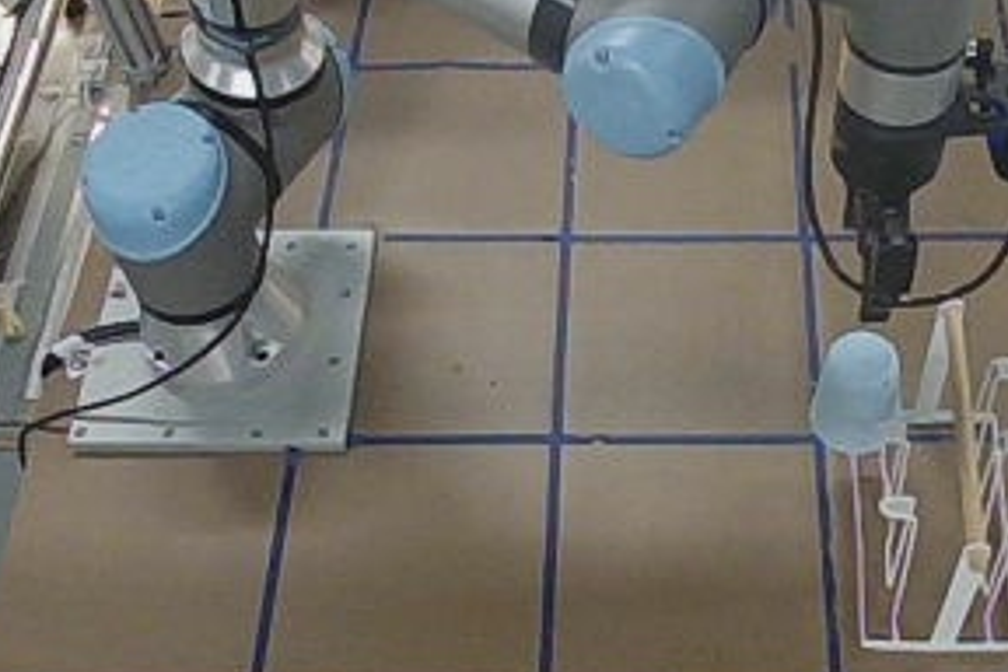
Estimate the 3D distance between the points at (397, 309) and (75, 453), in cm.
32.1
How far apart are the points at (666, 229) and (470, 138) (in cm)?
24.5
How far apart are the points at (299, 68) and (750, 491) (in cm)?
52.2
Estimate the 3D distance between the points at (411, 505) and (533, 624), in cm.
16.5
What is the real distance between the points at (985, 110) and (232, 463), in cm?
72.8
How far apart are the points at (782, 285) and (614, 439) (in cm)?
24.2
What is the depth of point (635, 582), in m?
1.115
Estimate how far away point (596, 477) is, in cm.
116.4
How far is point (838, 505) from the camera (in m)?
1.148
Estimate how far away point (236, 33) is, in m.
1.009
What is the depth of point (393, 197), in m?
1.329
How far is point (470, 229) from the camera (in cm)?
130.9
